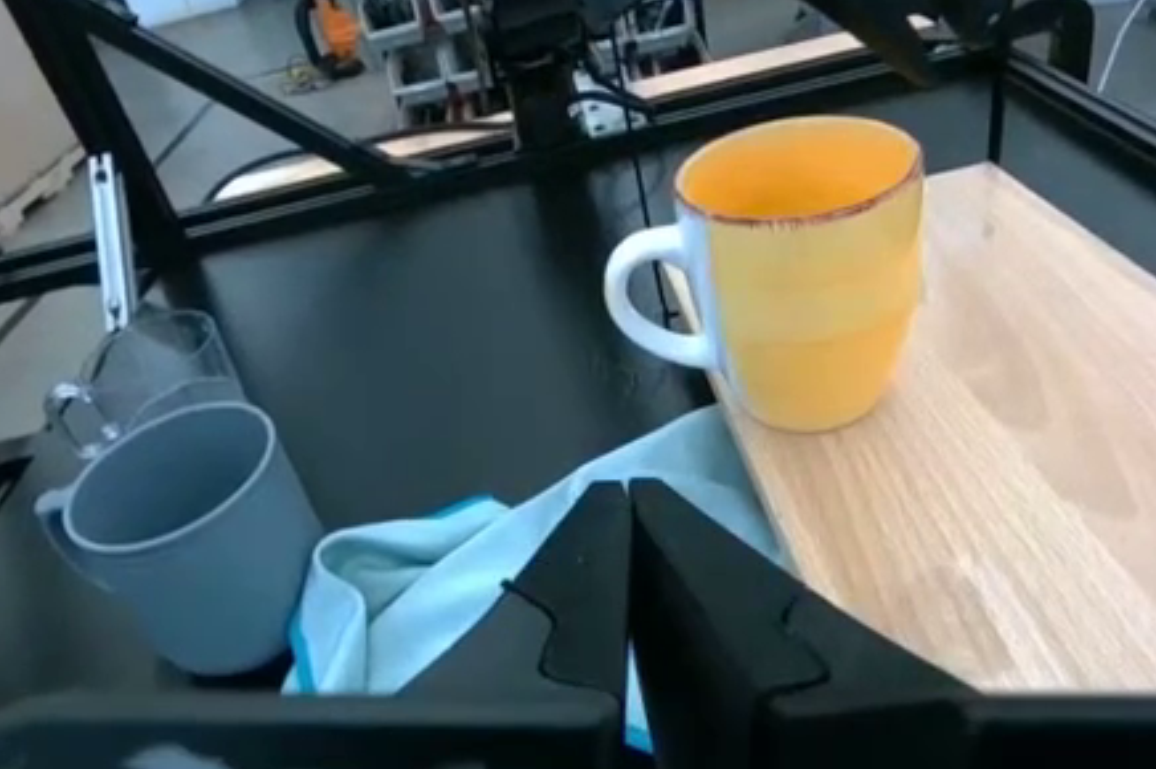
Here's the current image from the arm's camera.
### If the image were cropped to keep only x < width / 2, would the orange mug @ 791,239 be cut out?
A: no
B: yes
B

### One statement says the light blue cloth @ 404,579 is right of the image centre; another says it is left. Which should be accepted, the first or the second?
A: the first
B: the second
B

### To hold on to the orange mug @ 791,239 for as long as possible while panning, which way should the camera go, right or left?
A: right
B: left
A

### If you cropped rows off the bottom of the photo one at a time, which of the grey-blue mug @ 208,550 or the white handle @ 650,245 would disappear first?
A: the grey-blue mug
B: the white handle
A

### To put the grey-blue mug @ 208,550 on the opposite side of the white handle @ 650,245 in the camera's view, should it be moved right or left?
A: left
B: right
B

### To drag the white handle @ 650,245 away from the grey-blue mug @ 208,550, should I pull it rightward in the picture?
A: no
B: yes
B

